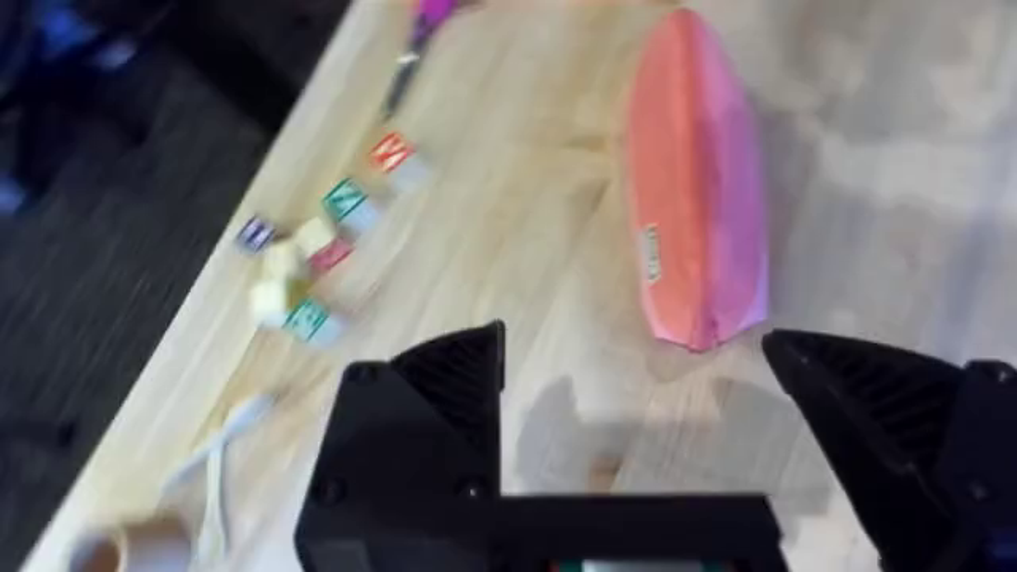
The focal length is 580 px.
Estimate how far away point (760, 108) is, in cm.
43.6
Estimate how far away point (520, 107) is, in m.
0.49
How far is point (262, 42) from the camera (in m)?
1.87
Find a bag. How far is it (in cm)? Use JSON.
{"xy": [695, 183], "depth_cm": 33.4}
